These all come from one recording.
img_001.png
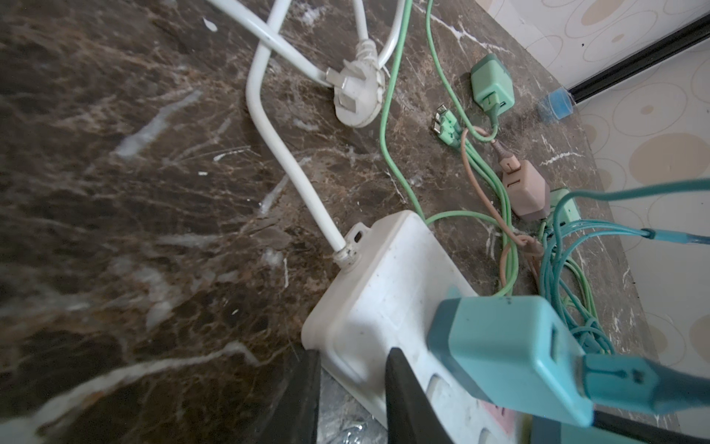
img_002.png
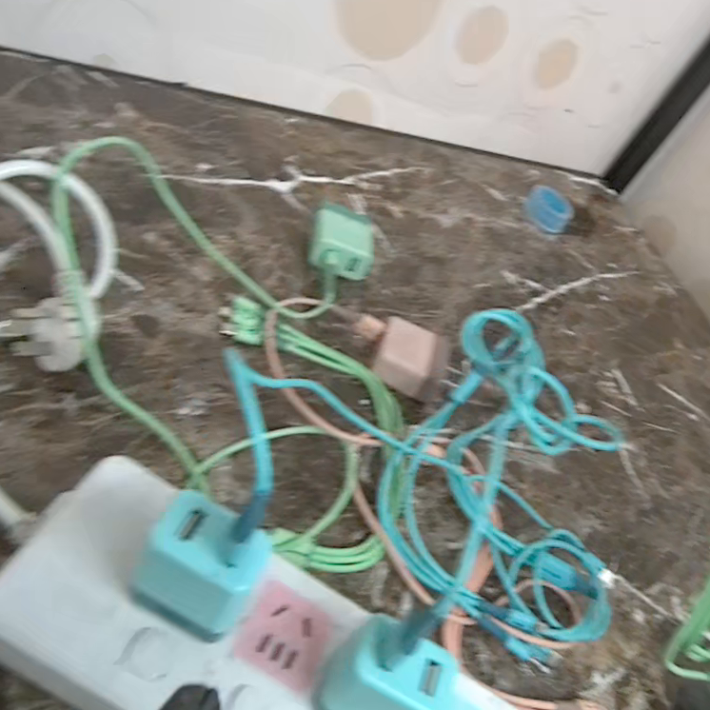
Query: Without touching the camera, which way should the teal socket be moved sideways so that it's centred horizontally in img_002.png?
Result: right
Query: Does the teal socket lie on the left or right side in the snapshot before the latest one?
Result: right
